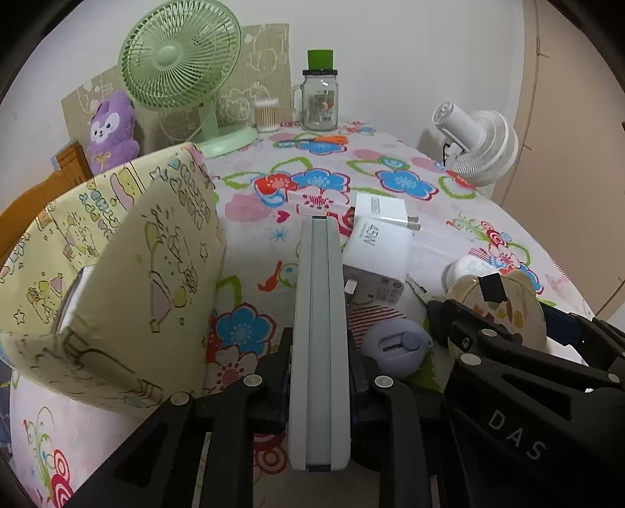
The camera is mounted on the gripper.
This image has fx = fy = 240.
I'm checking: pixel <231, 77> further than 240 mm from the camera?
Yes.
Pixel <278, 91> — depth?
Around 461 mm.
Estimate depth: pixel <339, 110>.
Around 544 mm.
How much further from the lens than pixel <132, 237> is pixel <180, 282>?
Around 36 mm.
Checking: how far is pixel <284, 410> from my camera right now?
Around 68 mm.
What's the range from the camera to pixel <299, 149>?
Around 364 mm.
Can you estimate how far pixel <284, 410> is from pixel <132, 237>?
Around 83 mm.
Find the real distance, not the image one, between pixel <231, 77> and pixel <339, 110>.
Around 301 mm.
